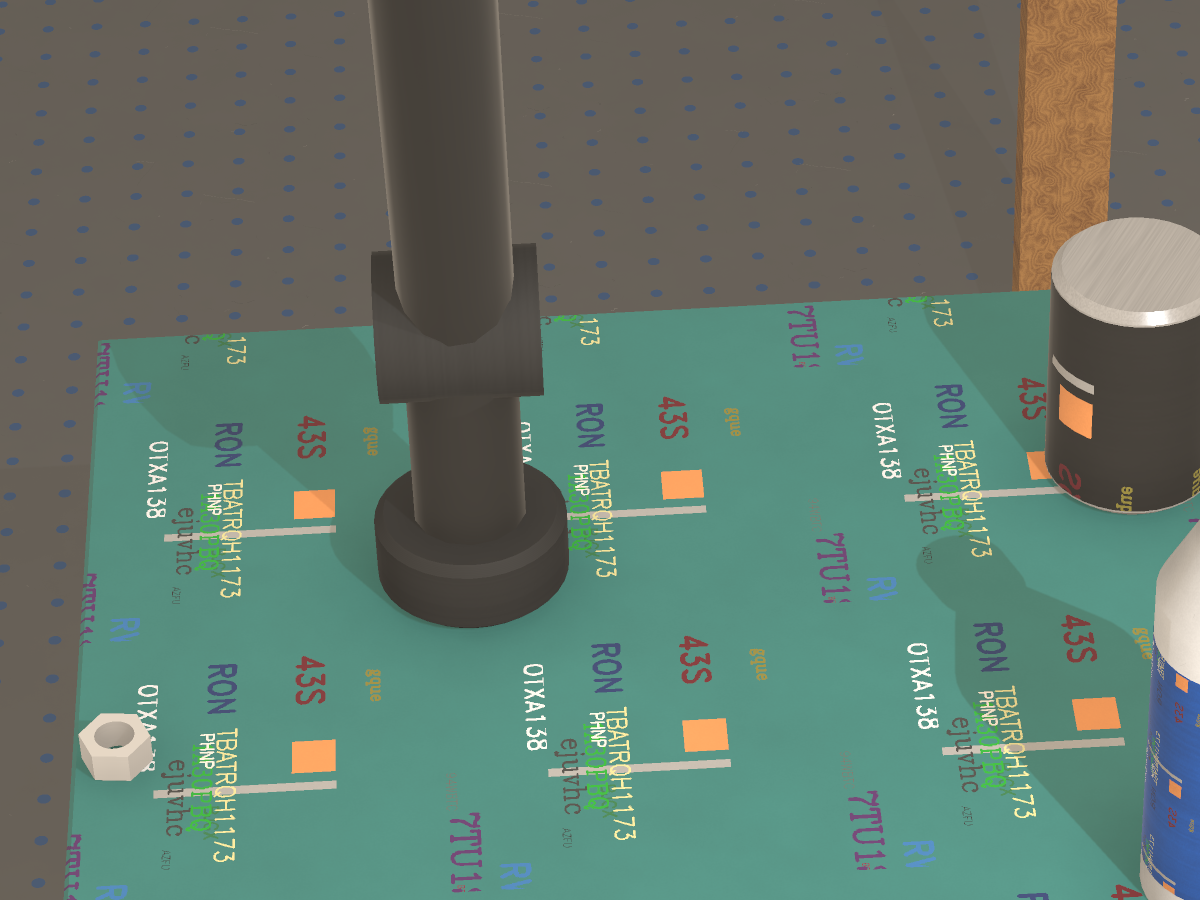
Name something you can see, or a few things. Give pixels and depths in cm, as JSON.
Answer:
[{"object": "can", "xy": [1125, 366], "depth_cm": 194.6}]

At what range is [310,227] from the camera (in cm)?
349.7

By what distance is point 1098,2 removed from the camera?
3105 millimetres

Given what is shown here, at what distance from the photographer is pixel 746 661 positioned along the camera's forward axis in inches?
76.24

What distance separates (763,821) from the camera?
6.110 ft

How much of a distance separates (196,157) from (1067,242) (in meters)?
1.683

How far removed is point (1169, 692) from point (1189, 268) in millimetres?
270

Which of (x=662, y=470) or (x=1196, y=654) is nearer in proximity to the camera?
(x=1196, y=654)

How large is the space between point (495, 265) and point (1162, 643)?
307 millimetres

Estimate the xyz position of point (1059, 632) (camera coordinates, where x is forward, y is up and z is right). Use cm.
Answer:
(194.4, -7.6, 19.2)

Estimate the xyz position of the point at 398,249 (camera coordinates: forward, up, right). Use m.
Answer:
(1.832, 0.079, -0.079)

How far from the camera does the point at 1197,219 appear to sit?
346.9cm

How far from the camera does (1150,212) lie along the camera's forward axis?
3478mm

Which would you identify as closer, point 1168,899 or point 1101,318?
point 1168,899

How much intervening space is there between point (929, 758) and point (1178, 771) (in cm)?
15.2

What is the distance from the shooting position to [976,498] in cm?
201.3

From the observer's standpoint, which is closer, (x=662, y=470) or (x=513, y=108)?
(x=662, y=470)

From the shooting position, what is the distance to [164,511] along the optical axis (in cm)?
202.4
